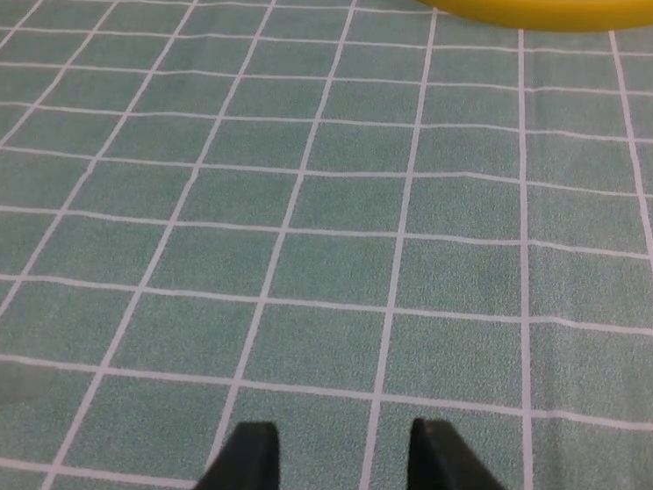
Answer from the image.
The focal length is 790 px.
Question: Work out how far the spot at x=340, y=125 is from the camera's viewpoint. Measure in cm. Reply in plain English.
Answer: The spot at x=340, y=125 lies at roughly 36.0 cm from the camera.

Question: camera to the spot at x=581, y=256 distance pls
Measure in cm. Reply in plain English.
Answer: In camera coordinates, the spot at x=581, y=256 has a depth of 29.2 cm.

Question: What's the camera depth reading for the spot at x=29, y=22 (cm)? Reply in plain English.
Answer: From where the picture was taken, the spot at x=29, y=22 is about 44.8 cm away.

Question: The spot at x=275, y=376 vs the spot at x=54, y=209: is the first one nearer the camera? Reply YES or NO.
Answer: YES.

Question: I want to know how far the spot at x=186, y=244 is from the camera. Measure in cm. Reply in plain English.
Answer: From the viewpoint of this photo, the spot at x=186, y=244 is 30.2 cm away.

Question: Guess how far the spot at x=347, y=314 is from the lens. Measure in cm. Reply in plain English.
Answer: By my estimate, the spot at x=347, y=314 is 27.2 cm from the camera.

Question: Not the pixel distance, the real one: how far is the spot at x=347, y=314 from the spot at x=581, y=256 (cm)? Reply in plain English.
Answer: Measured in 3D, the distance from the spot at x=347, y=314 to the spot at x=581, y=256 is 9.0 cm.

